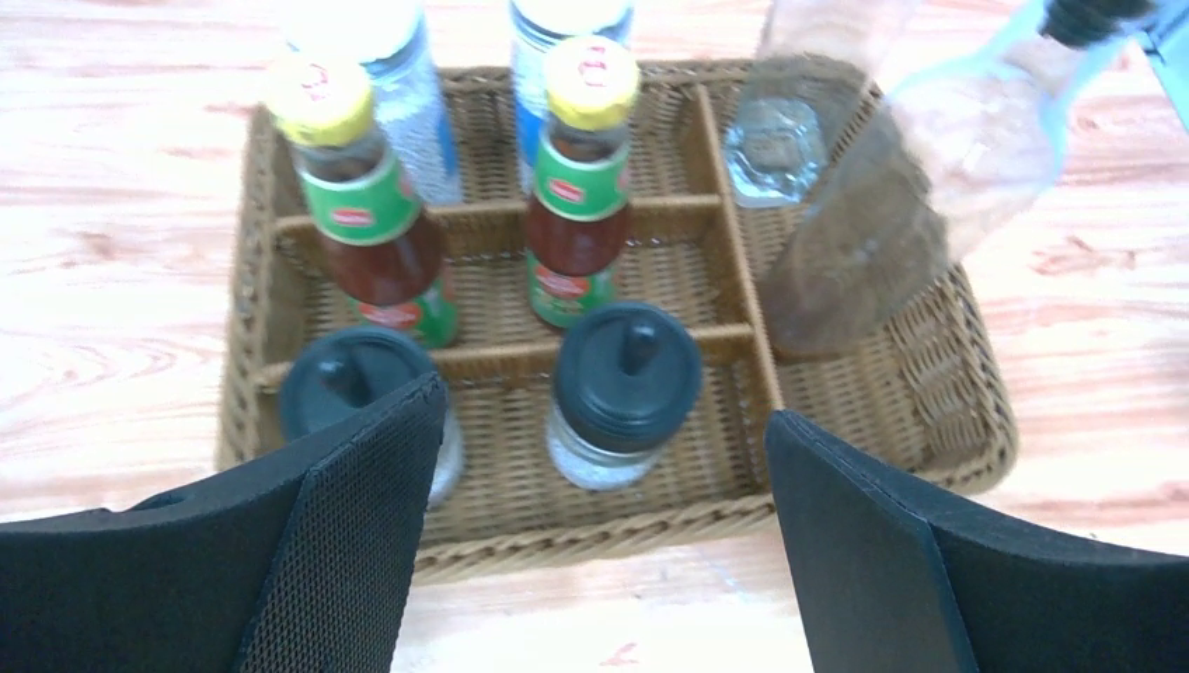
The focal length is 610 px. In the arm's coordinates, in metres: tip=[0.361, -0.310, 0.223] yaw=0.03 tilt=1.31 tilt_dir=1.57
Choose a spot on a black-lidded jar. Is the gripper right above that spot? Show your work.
Black-lidded jar: at (630, 358)
Going straight down, the gripper lands at: (570, 531)
Offset right in the picture ≈ 0.015 m
Offset up in the picture ≈ 0.046 m
Picture right, in the arm's axes = (cos(yaw), sin(yaw)) = (cos(0.03), sin(0.03)) = (1.000, 0.030)
Picture up, in the arm's axes = (-sin(yaw), cos(yaw)) = (-0.030, 1.000)
Move = offset right × picture right + offset up × picture up = 0.015 × (1.000, 0.030) + 0.046 × (-0.030, 1.000) = (0.014, 0.046) m
Goal = tip + move = (0.361, -0.310) + (0.014, 0.046) = (0.375, -0.264) m
Distance to move = √(0.014² + 0.046²) = 0.048 m
Lined up (within 0.02 m)? 0.048 ≥ 0.02, so no
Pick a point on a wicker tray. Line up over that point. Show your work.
Wicker tray: at (906, 396)
Going straight down, the gripper lands at: (570, 531)
Offset right in the picture ≈ 0.204 m
Offset up in the picture ≈ 0.084 m
Picture right, in the arm's axes = (cos(yaw), sin(yaw)) = (cos(0.03), sin(0.03)) = (1.000, 0.030)
Picture up, in the arm's axes = (-sin(yaw), cos(yaw)) = (-0.030, 1.000)
Move = offset right × picture right + offset up × picture up = 0.204 × (1.000, 0.030) + 0.084 × (-0.030, 1.000) = (0.201, 0.090) m
Goal = tip + move = (0.361, -0.310) + (0.201, 0.090) = (0.562, -0.220) m
Distance to move = √(0.201² + 0.090²) = 0.220 m
Lined up to begin with (within 0.02 m)? 0.220 ≥ 0.02, so no
